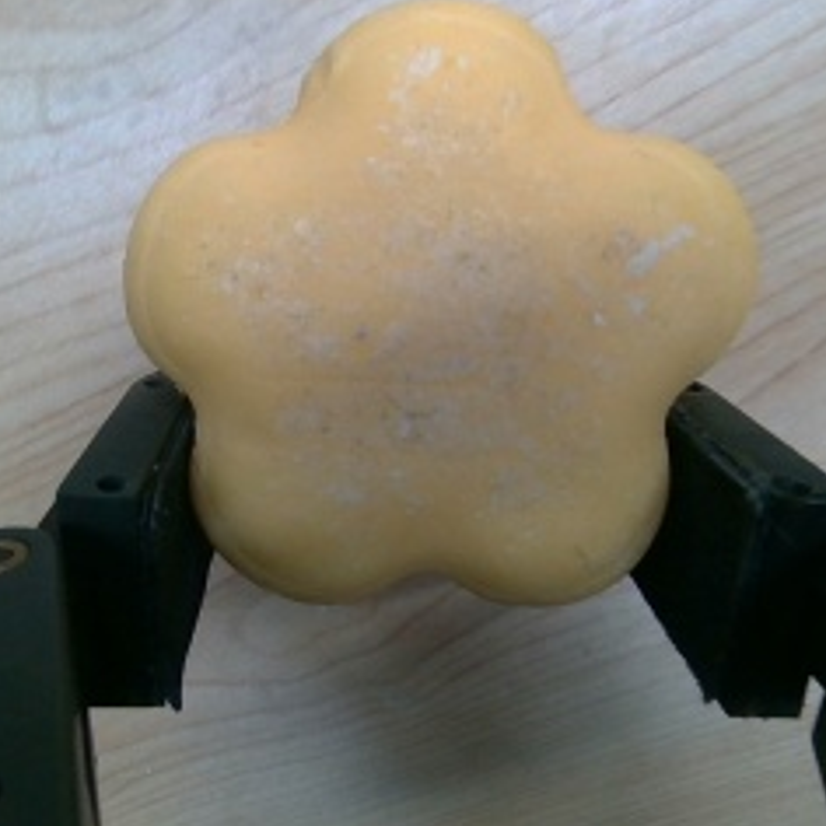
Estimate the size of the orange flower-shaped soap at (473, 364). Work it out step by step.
Actual size ~ 6.2 cm
Edges: (190, 152), (663, 507)
Size in pixels = sqrt((663 - 190)**2 + (507 - 152)**2) = 591 px
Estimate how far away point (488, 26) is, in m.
0.071
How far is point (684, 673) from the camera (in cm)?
12.4
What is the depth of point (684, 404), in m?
0.086
